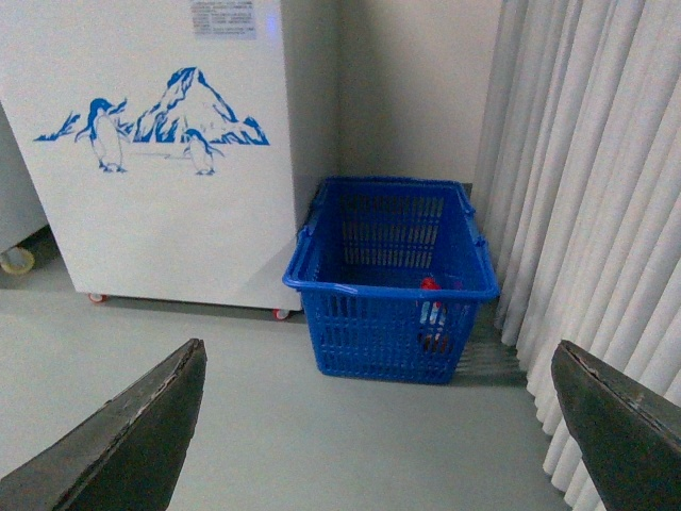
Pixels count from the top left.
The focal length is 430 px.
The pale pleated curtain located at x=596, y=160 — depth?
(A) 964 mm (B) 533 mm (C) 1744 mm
(B) 533 mm
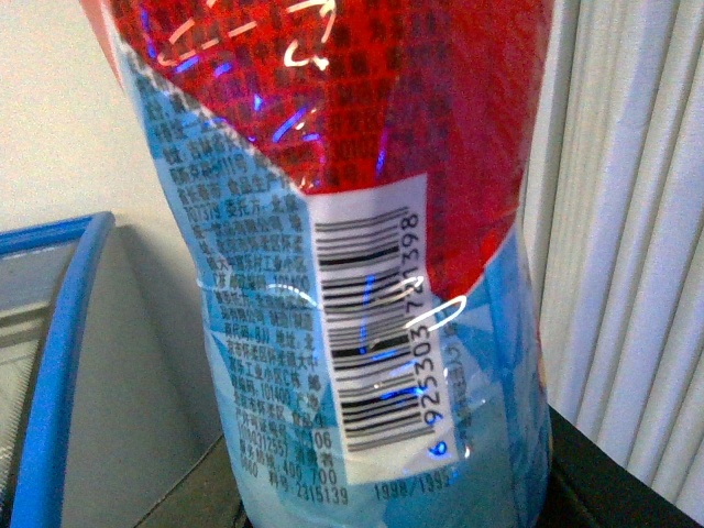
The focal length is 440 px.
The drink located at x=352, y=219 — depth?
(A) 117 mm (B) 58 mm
(B) 58 mm
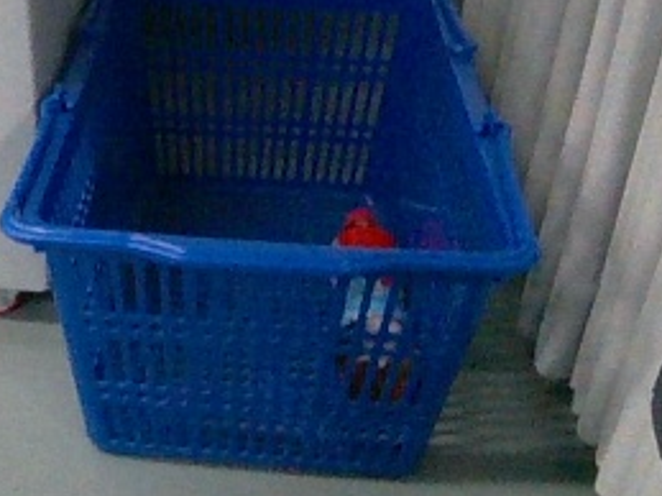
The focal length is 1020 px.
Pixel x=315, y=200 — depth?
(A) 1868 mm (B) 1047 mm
(B) 1047 mm
